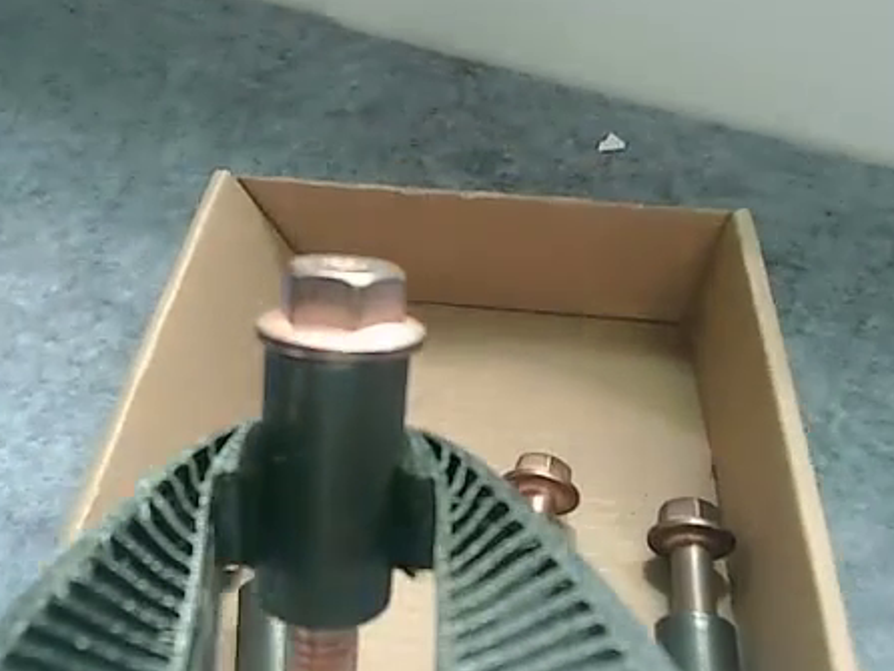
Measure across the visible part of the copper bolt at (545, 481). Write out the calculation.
Physical span: about 1.9 cm
Edges: (521, 456), (572, 510)
Apparent span = sqrt((572 - 521)^2 + (510 - 456)^2) = 74 px
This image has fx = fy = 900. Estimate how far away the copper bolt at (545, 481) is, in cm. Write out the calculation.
Depth = focal length * physical span / apparent span = 900 * 1.9 / 74 = 23.1 cm
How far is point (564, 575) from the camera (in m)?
0.093
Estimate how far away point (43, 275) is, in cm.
31.6
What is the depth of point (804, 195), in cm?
33.1
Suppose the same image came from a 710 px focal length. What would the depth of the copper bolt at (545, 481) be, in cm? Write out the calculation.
Depth = focal length * physical span / apparent span = 710 * 1.9 / 74 = 18.2 cm
